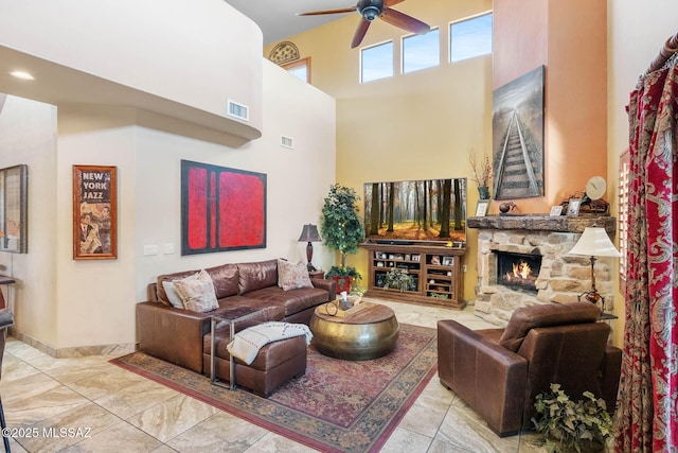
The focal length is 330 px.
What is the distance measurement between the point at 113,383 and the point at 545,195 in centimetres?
530

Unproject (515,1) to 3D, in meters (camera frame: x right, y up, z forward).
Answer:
(2.57, 3.27, 4.86)

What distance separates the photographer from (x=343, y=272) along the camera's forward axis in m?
6.66

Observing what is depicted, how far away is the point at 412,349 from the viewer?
397 centimetres

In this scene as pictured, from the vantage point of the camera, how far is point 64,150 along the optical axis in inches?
146

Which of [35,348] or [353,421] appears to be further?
[35,348]

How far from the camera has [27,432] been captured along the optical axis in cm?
242

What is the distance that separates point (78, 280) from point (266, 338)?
8.18 ft

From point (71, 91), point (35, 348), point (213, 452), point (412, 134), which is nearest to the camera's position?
point (213, 452)

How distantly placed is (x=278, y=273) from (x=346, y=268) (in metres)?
1.83

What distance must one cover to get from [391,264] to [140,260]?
4287 millimetres

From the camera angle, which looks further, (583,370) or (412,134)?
(412,134)

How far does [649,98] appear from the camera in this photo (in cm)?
149

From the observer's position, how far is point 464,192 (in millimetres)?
6074

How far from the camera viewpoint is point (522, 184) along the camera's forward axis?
15.6 feet

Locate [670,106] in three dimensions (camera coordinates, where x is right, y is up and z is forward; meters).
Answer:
(1.36, 0.49, 1.37)

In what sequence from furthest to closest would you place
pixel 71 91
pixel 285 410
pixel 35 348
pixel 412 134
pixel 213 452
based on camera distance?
pixel 412 134 → pixel 35 348 → pixel 71 91 → pixel 285 410 → pixel 213 452

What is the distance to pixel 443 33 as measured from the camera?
20.6 feet

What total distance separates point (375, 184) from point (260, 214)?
2.61 metres

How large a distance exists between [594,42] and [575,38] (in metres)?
0.22

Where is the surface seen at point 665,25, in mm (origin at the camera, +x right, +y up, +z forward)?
(2175, 1332, 2223)

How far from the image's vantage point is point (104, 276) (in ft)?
12.6
